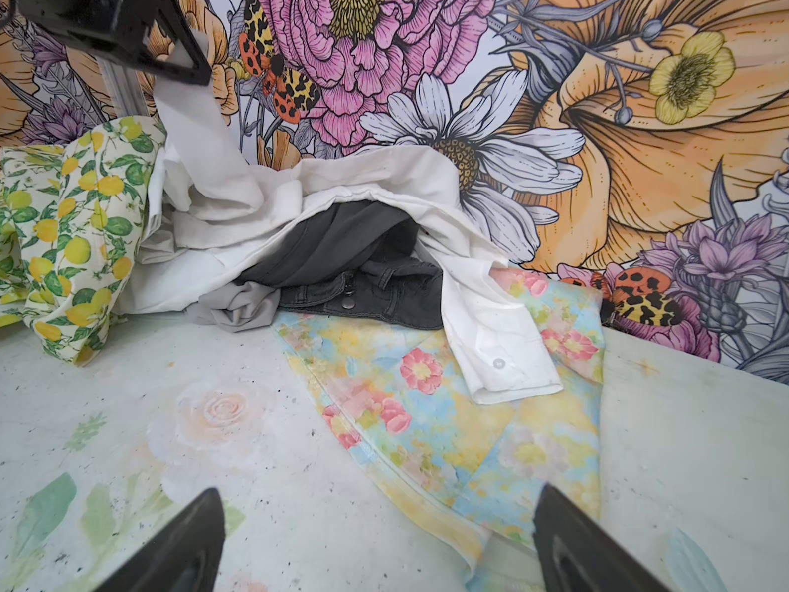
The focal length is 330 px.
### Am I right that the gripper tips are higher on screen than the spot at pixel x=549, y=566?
Yes.

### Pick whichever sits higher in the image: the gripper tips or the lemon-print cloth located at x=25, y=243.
In the image, the lemon-print cloth located at x=25, y=243 appears higher than the gripper tips.

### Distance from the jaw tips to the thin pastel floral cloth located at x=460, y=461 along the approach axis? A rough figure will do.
About 13 cm, forward only.

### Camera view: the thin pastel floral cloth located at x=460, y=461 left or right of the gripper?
I'm going with right.

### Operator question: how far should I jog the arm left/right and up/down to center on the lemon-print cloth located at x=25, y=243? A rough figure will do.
34 cm to the left and 0 cm up, roughly.

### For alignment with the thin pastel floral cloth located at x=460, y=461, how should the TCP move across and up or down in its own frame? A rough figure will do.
The sideways and vertical offset from the gripper's axis to the thin pastel floral cloth located at x=460, y=461 is 7 cm to the right and 14 cm down.

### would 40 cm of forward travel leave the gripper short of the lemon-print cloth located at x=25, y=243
no

